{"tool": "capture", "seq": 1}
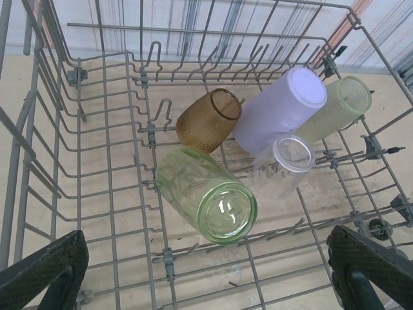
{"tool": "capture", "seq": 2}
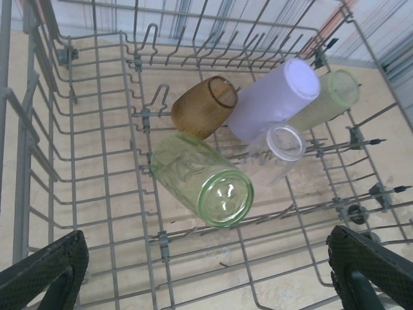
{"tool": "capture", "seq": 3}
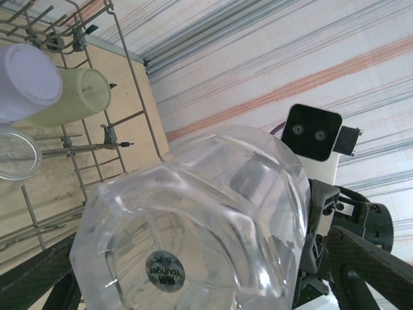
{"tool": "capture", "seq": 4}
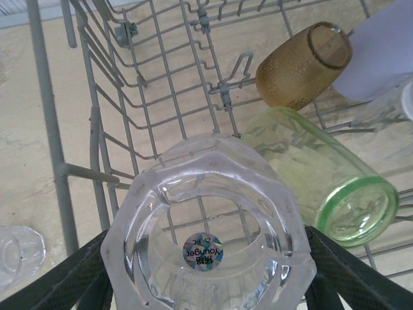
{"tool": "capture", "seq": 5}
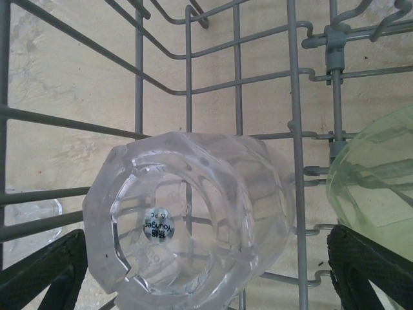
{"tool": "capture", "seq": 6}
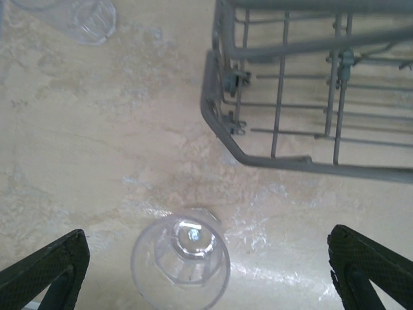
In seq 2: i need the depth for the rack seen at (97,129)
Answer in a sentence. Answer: The rack seen at (97,129) has a depth from the camera of 36.0 cm.
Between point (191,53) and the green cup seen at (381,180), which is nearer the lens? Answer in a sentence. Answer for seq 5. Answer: Of the green cup seen at (381,180) and point (191,53), the shallower in depth is the green cup seen at (381,180).
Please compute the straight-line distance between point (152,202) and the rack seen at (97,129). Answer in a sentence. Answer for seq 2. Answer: As the crow flies, point (152,202) to the rack seen at (97,129) is 13.2 cm.
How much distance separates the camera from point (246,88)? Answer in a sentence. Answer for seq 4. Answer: The range from the camera to point (246,88) is 35.5 cm.
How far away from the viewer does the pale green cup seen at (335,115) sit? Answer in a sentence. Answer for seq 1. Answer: The scene depth at the pale green cup seen at (335,115) is 35.7 cm.
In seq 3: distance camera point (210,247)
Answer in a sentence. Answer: From where the picture was taken, point (210,247) is about 7.3 cm away.
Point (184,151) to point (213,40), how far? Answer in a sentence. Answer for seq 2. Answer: Point (213,40) lies at a distance from point (184,151) of about 37.6 cm.
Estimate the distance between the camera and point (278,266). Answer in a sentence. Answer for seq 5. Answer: Looking through the camera, point (278,266) is about 19.8 cm away.
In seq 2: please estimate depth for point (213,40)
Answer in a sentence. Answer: Point (213,40) lies at roughly 56.8 cm from the camera.
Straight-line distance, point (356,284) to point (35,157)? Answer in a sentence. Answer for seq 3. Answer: The estimated distance from point (35,157) to point (356,284) is 30.6 cm.
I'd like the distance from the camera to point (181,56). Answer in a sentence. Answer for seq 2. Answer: The estimated depth of point (181,56) from the camera is 49.6 cm.
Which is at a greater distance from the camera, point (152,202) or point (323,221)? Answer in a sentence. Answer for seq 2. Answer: Comparing how far point (152,202) and point (323,221) are from the camera, the farther is point (323,221).
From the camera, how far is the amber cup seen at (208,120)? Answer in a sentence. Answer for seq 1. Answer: Looking through the camera, the amber cup seen at (208,120) is about 32.4 cm away.
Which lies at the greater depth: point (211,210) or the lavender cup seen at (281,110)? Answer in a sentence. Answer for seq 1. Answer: Given point (211,210) and the lavender cup seen at (281,110), the farther one from the lens is the lavender cup seen at (281,110).
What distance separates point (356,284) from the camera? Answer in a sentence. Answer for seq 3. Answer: From the look of it, point (356,284) is 7.9 cm from the camera.
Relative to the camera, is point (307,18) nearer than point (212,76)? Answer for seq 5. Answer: yep
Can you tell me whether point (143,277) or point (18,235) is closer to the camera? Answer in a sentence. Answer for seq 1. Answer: Between point (143,277) and point (18,235), the one more in the foreground is point (18,235).
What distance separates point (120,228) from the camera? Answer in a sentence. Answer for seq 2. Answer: From the look of it, point (120,228) is 34.4 cm from the camera.
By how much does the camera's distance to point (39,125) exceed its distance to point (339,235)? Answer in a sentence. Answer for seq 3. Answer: The distance from the camera to point (39,125) minus the distance to point (339,235) comes out to 27.9 cm.
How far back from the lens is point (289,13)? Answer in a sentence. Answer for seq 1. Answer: The depth of point (289,13) is 51.2 cm.
